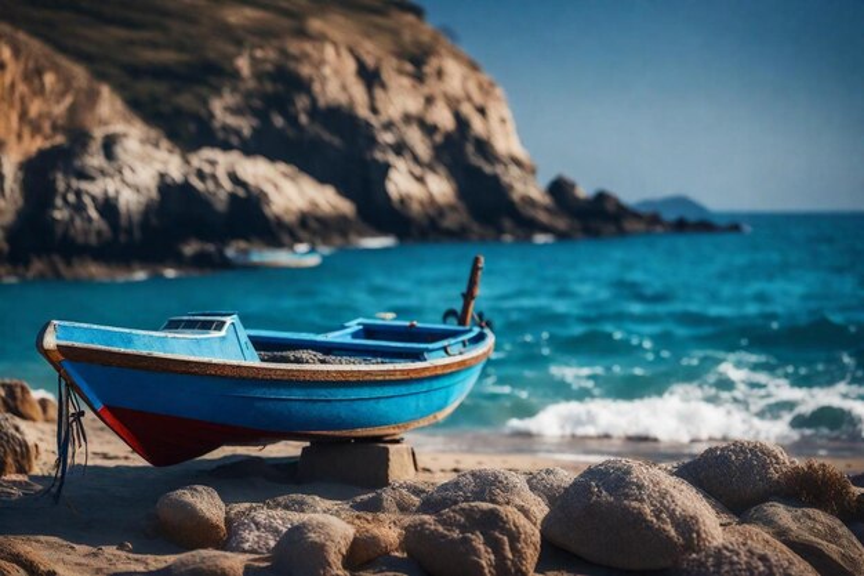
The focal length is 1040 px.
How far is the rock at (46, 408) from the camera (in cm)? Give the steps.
Opposite edges: (45, 397), (52, 422)
Real size ≈ 37.3 cm
Size in the image = √((52 - 45)² + (422 - 397)²) = 26 px
Depth = focal length · real size / size in the image = 1040 · 37.3 / 26 = 1492.0 cm
